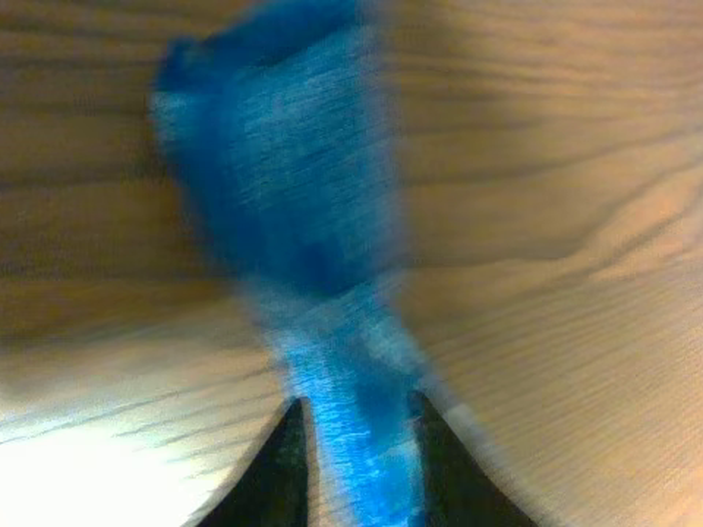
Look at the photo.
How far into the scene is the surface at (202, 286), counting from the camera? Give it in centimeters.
Somewhere near 12.2 cm.
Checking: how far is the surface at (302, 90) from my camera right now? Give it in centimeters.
12.1 cm from the camera.
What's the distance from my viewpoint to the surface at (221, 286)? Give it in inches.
The surface at (221, 286) sits about 4.9 in away.
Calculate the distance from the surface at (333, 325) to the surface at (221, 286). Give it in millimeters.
About 31 mm.
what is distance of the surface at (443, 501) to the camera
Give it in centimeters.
About 7.3 cm.
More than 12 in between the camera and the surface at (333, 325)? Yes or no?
no
